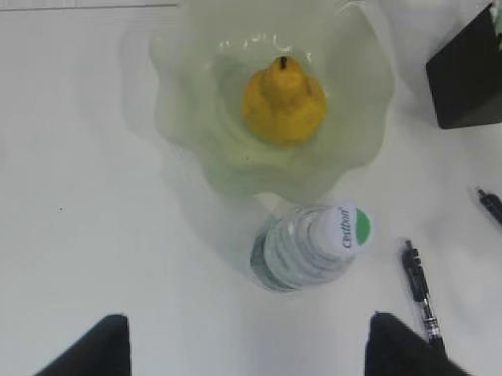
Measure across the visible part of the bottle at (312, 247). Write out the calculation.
Real span ≈ 5.3 cm
Edges: (302, 208), (321, 283)
Span in the image = √((321 − 302)² + (283 − 208)²) = 77 px
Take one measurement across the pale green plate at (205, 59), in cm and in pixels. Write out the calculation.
Real span ≈ 20.4 cm
Edges: (157, 101), (389, 101)
Span in the image = 389 − 157 = 232 px
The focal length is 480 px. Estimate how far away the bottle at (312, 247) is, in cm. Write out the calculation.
Distance = focal length × real span ÷ span in the image = 480 × 5.3 ÷ 77 = 33.0 cm
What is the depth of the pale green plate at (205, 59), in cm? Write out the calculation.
Distance = focal length × real span ÷ span in the image = 480 × 20.4 ÷ 232 = 42.2 cm
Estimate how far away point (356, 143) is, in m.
0.44
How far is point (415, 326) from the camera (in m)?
0.46
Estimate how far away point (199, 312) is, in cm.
42.9
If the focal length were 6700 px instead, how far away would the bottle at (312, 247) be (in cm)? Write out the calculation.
Distance = focal length × real span ÷ span in the image = 6700 × 5.3 ÷ 77 = 461.2 cm
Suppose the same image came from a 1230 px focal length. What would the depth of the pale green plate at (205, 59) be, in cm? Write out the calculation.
Distance = focal length × real span ÷ span in the image = 1230 × 20.4 ÷ 232 = 108.2 cm
